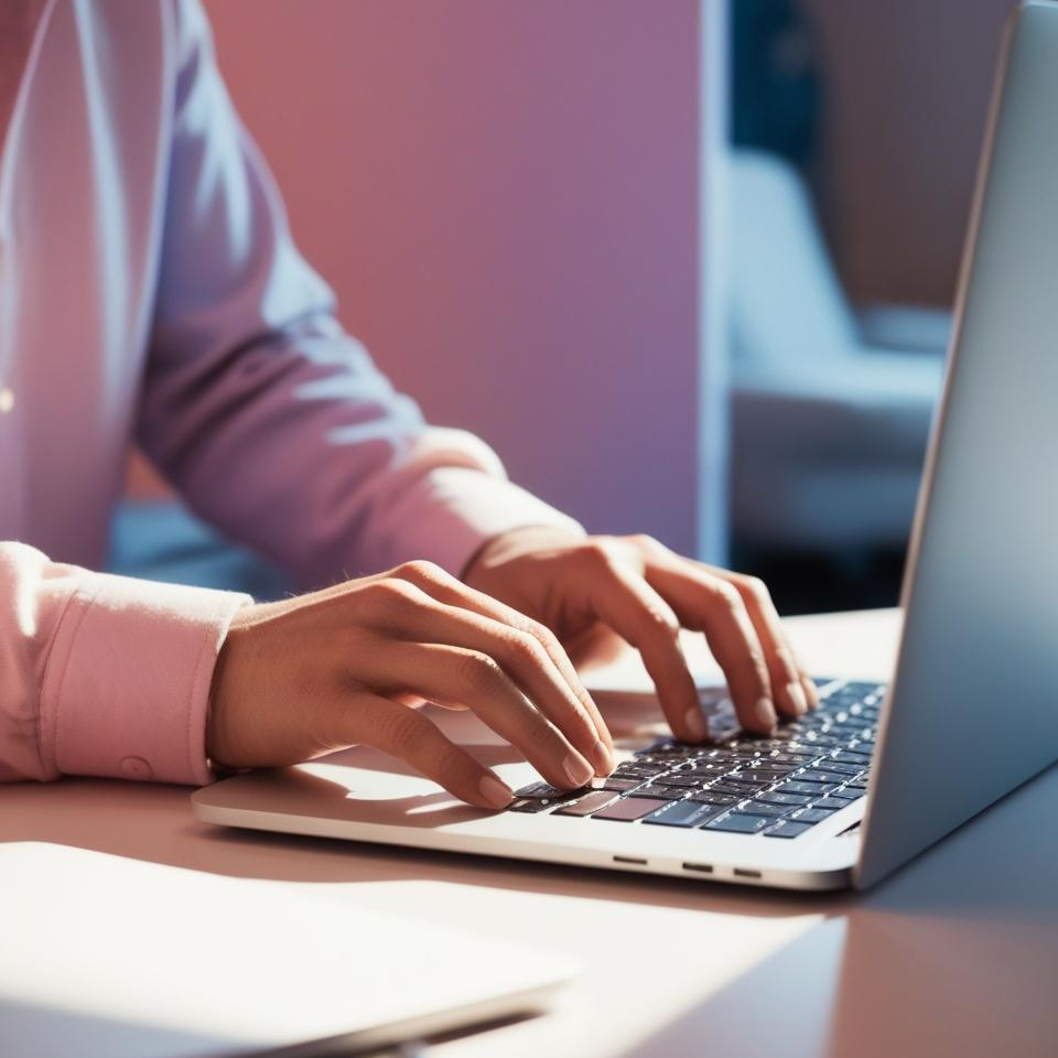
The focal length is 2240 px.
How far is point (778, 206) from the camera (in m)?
4.09
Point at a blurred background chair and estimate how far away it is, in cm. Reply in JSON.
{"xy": [819, 384], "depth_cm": 354.8}
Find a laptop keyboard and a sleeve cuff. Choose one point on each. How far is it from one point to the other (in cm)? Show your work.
Laptop keyboard: pixel (737, 773), depth ≈ 83.2 cm
Sleeve cuff: pixel (133, 679), depth ≈ 84.8 cm
Gap in the image plane ≈ 23.0 cm
Depth gap = 84.8 - 83.2 = 1.6 cm
Distance = √(gap in the image plane² + depth gap²) = √(23.0² + 1.6²) = 23.1 cm
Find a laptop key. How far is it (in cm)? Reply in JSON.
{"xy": [684, 813], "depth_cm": 76.2}
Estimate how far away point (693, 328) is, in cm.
232.8
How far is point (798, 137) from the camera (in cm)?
529.5
